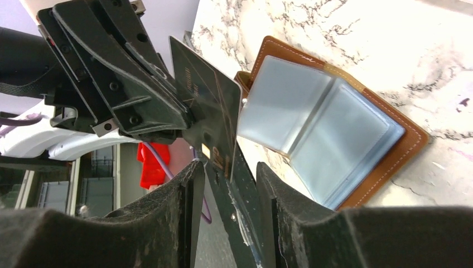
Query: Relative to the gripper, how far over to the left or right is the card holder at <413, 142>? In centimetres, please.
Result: right 11.5
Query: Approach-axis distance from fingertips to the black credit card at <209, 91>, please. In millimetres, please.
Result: 14
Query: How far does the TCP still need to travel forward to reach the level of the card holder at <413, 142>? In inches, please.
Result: 0.4
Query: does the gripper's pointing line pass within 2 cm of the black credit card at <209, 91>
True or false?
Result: False
